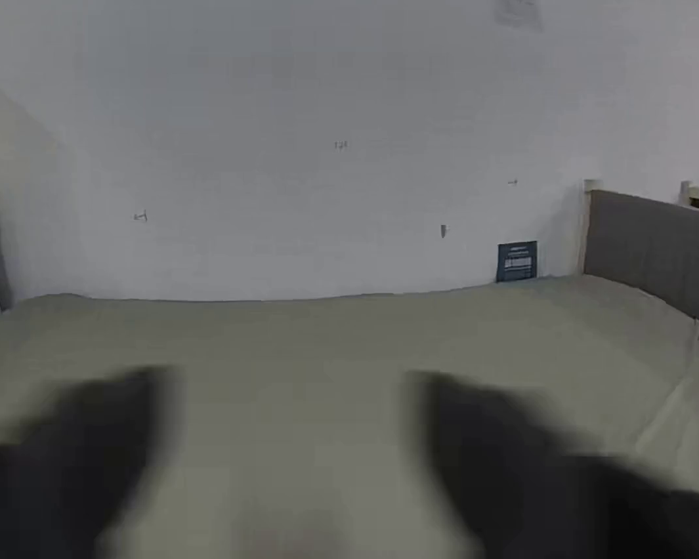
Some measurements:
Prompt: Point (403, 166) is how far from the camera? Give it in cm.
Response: 113.5 centimetres, roughly.

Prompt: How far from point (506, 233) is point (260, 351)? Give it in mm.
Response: Roughly 942 millimetres in a straight line.

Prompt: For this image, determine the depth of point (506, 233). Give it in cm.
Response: Looks like 127.7 centimetres.

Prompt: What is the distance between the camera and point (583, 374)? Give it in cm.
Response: 69.1 centimetres or so.

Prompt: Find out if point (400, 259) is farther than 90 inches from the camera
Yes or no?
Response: No.

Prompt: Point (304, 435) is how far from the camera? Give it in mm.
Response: I'd estimate 580 millimetres.

